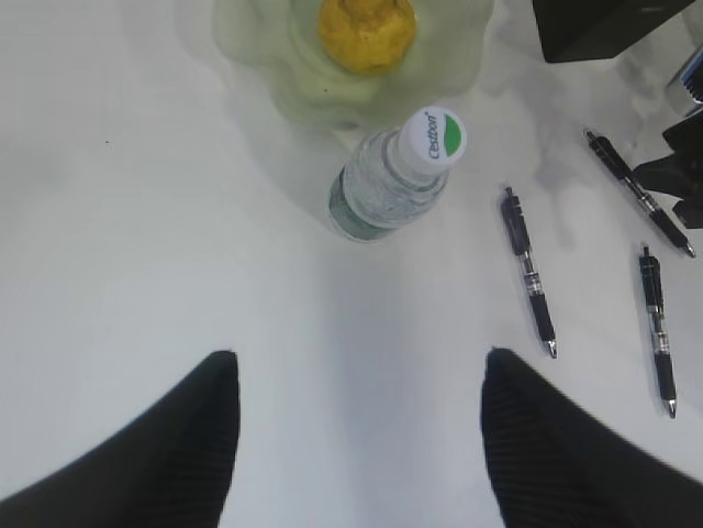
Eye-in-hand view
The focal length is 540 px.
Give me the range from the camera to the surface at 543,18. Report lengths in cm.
48.6 centimetres
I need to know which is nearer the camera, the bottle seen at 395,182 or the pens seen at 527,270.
The bottle
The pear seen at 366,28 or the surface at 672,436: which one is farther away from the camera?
The surface at 672,436
